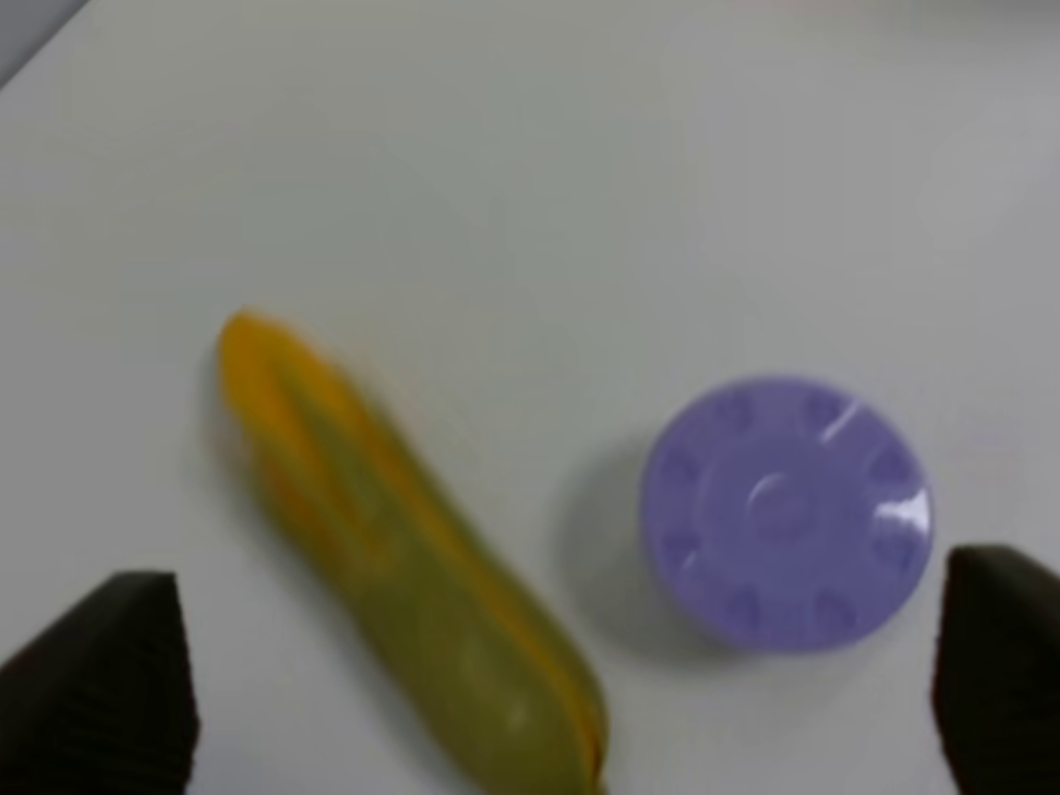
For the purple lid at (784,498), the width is 6.8 centimetres.
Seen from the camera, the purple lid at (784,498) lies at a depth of 28.4 centimetres.
